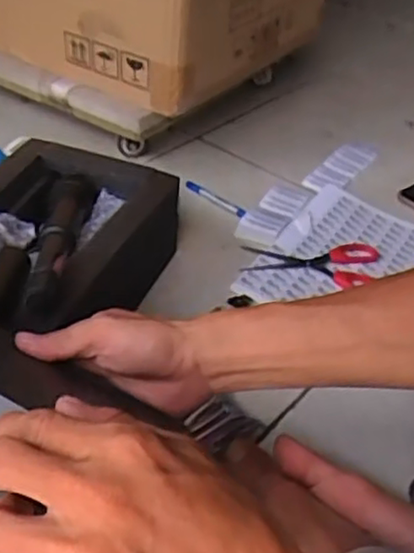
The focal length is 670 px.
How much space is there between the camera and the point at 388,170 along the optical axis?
98.4 centimetres

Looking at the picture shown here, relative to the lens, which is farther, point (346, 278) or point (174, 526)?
point (346, 278)

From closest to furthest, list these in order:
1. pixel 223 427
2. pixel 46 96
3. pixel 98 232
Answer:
pixel 223 427 < pixel 98 232 < pixel 46 96

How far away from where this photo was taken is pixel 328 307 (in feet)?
1.421

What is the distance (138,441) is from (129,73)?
2.173ft

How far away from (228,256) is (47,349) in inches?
15.30

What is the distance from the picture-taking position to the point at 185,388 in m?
0.443

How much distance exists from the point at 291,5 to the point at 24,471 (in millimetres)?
897

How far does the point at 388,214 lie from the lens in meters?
0.887

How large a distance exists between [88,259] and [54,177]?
162 mm

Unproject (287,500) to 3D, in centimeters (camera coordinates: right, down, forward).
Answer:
(5.8, 16.2, 50.2)

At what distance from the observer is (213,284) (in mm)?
768

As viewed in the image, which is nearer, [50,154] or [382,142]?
[50,154]

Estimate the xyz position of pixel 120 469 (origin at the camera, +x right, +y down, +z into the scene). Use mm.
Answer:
(-32, 70, 247)

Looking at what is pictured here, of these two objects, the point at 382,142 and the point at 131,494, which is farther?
the point at 382,142

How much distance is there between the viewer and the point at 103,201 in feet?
2.313

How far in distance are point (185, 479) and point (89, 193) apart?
0.493 metres

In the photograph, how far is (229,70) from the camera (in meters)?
0.903

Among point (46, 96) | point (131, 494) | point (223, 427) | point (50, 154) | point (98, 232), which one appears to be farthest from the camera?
point (46, 96)

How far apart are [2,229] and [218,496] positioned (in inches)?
17.57

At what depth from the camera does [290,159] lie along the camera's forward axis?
3.389 feet

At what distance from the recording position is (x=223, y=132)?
1.031m

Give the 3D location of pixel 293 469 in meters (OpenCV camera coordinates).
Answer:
(0.065, 0.144, 0.516)
